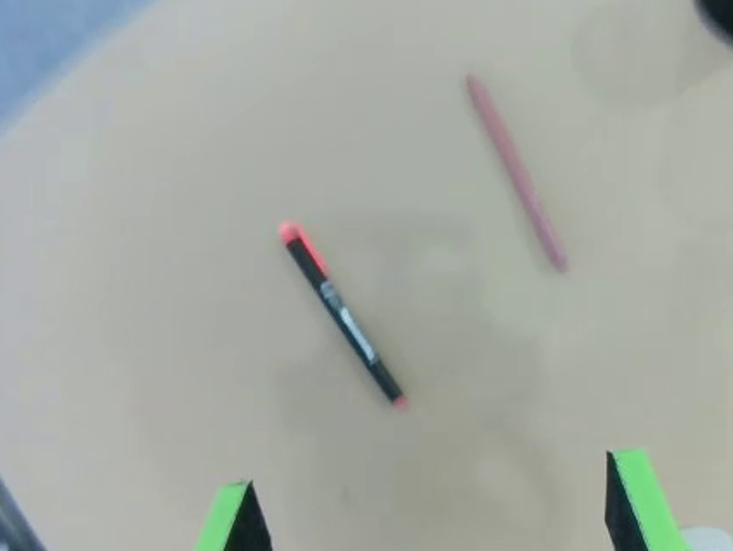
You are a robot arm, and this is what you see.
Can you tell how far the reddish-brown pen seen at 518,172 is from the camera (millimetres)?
Roughly 394 mm
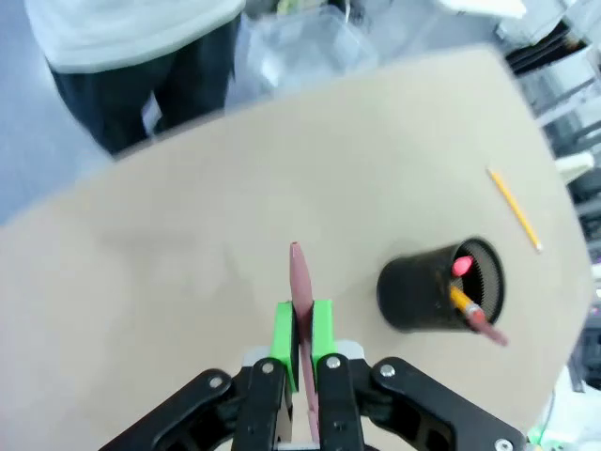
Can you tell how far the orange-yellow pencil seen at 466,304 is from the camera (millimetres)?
Roughly 231 mm
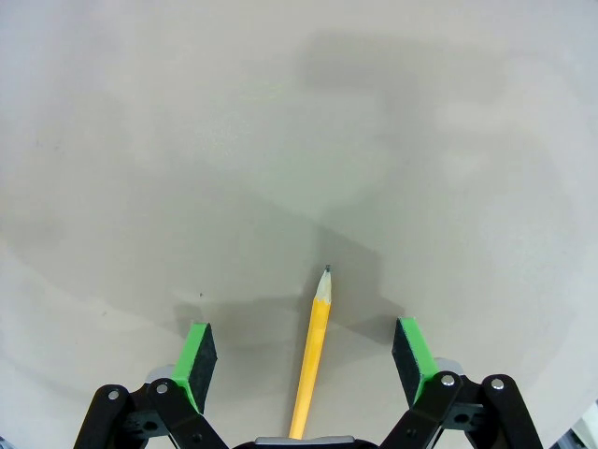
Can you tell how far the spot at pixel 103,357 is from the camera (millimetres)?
Roughly 171 mm
